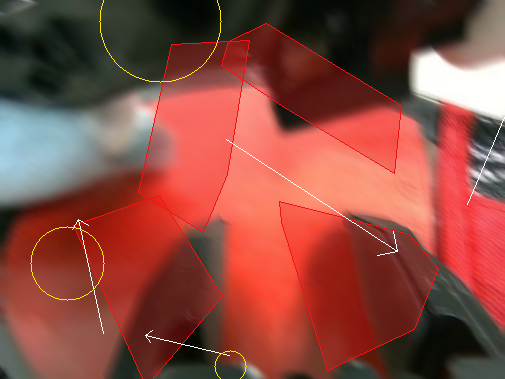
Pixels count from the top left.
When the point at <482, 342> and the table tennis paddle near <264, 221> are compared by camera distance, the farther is the table tennis paddle near <264, 221>.
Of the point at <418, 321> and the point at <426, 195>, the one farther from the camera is the point at <426, 195>.
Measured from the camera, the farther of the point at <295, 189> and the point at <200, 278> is the point at <295, 189>.
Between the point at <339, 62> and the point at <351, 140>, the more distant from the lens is the point at <351, 140>.
